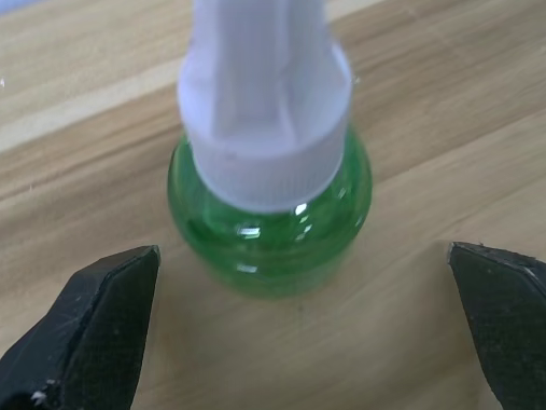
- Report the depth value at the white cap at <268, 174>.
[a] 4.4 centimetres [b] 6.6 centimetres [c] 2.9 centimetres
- b
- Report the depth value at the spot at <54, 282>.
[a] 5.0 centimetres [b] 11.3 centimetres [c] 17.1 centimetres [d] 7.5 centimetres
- b
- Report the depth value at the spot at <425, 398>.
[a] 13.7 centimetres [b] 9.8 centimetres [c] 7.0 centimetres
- b
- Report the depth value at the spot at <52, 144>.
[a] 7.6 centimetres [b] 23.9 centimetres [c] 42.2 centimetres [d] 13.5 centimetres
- d
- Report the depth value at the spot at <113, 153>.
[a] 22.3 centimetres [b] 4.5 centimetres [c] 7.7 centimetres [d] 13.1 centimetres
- d
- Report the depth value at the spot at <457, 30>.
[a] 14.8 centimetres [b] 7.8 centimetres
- a
